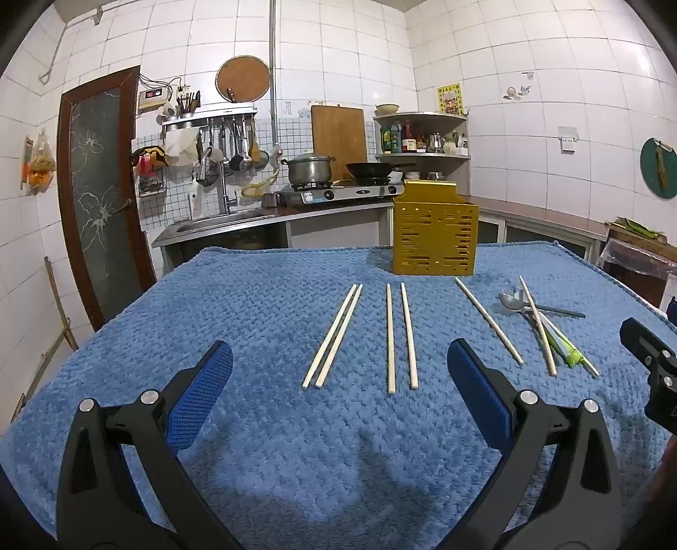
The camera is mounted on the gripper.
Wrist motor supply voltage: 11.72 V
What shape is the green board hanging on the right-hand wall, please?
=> Round
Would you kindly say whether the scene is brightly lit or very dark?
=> Brightly lit
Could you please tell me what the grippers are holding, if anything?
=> Nothing; they appear empty
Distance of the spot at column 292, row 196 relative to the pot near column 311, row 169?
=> approx. 0.6 ft
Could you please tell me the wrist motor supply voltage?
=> The wrist motor supply voltage is 11.72 V.
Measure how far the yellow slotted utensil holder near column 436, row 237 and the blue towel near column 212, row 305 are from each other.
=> approx. 1.3 ft
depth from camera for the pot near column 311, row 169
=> approx. 4.3 ft
